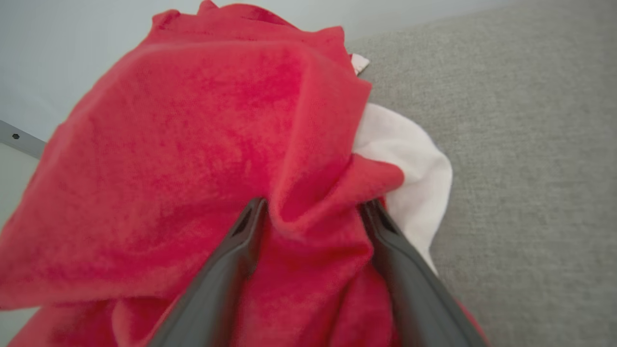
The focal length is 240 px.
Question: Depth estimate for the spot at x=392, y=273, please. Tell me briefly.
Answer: Maybe 7.4 centimetres.

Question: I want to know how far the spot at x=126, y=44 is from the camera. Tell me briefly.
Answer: 45.7 centimetres.

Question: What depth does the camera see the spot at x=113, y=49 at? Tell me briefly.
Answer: 47.2 centimetres, roughly.

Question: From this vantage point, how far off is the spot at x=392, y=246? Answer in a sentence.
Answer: The depth is 7.9 centimetres.

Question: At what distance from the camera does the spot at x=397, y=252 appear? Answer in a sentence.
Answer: The camera is 7.8 centimetres from the spot at x=397, y=252.

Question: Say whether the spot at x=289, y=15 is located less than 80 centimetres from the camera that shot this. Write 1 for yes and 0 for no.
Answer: 1

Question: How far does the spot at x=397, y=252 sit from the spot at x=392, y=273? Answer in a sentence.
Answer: My estimate is 0.7 centimetres.

